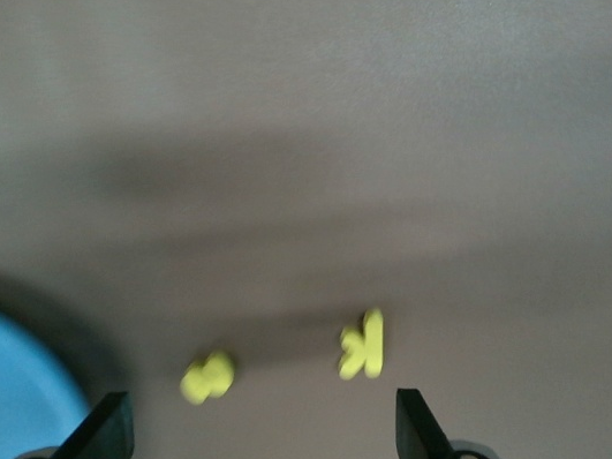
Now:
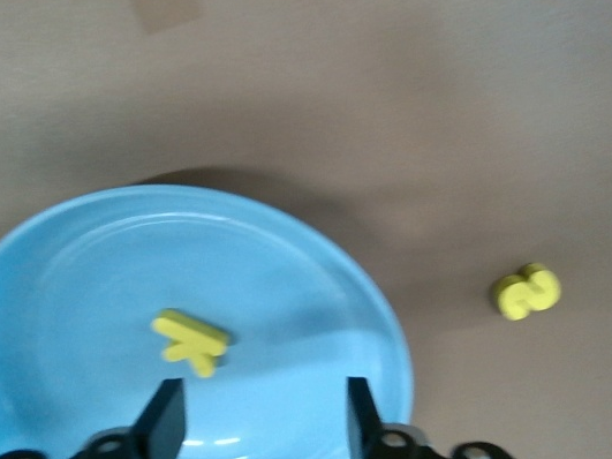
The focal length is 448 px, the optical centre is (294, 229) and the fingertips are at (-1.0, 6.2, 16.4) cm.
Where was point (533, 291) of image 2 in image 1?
[206, 378]
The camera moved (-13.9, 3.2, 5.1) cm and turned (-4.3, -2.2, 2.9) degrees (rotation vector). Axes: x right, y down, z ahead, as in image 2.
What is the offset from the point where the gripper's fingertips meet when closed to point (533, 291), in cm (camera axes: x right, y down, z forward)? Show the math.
Same point in image 1: (206, 378)
Lens distortion: small
Corrected for the turn = (206, 378) rotated by (4.3, 2.2, -2.9) degrees = (232, 344)
Shift in x = 232 - 533 = -301 px
Pixels from centre = 232 - 294 = -62 px
Depth = (focal length * move right - pixels from centre * move ahead) / shift = (448 * (-13.9) - (-62) * 5.1) / (-301) = (-6227.2 - (-316.2)) / (-301) = -5911 / (-301) = 19.6 cm
Right of the camera = (x - centre x) * depth / focal length = (533 - 294) * 19.6 / 448 = 10.5 cm
Down from the camera = (y - centre y) * depth / focal length = (291 - 229) * 19.6 / 448 = 2.7 cm
Offset = (right, down, depth) - fingertips = (10.5, 2.7, 19.6) - (-1.0, 6.2, 16.4) = (11.5, -3.5, 3.2) cm
Between the fingers? no
